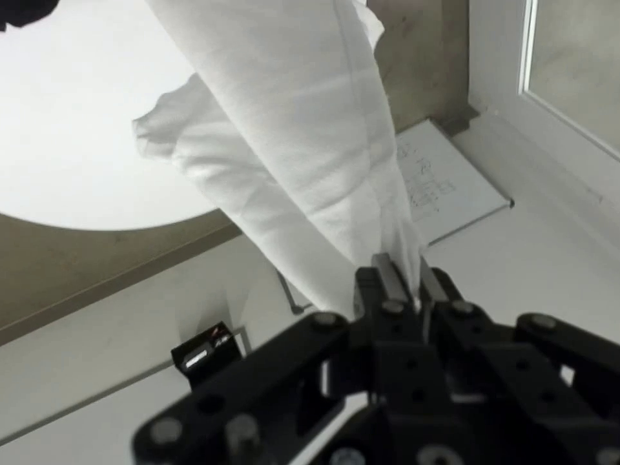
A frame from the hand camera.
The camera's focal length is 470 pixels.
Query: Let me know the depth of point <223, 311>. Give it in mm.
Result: Roughly 1681 mm.
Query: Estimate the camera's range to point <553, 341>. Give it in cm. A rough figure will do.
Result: Depth: 11 cm.
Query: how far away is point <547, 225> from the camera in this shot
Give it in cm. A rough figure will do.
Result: It's roughly 153 cm from the lens.
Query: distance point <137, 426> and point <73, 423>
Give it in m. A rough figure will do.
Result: 0.24 m or so.
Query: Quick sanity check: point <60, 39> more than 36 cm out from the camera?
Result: Yep
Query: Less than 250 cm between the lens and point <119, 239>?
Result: Yep
